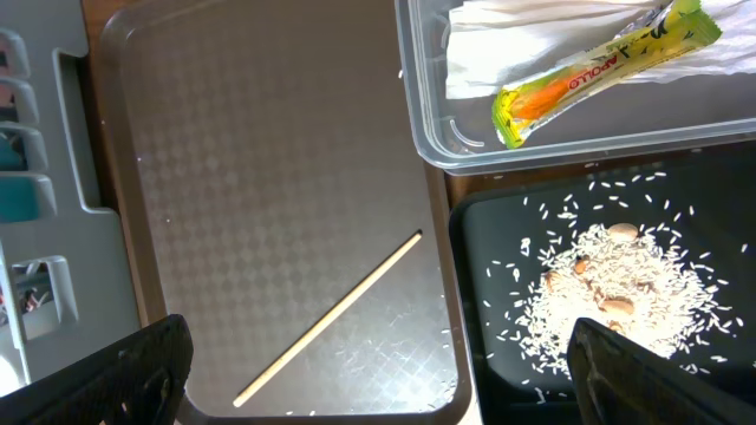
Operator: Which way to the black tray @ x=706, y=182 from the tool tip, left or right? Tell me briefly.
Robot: The black tray @ x=706, y=182 is positioned to the gripper's right.
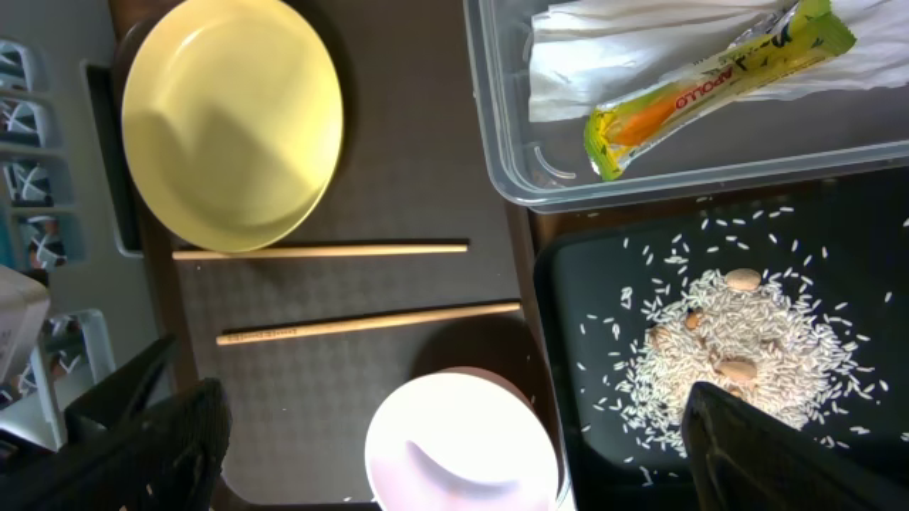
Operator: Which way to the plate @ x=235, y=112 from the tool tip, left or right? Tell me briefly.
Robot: The plate @ x=235, y=112 is positioned to the gripper's left.
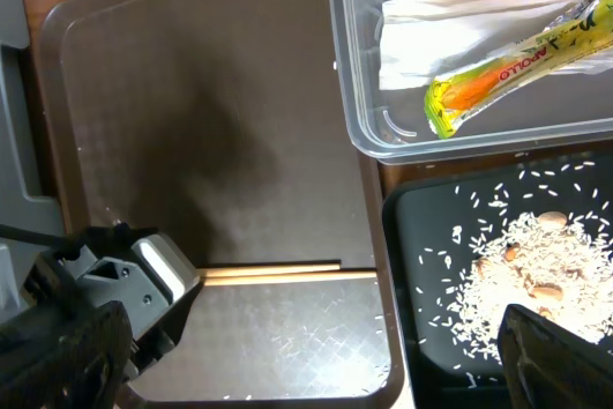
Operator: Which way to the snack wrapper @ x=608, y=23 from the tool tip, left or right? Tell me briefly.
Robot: The snack wrapper @ x=608, y=23 is positioned to the gripper's right.
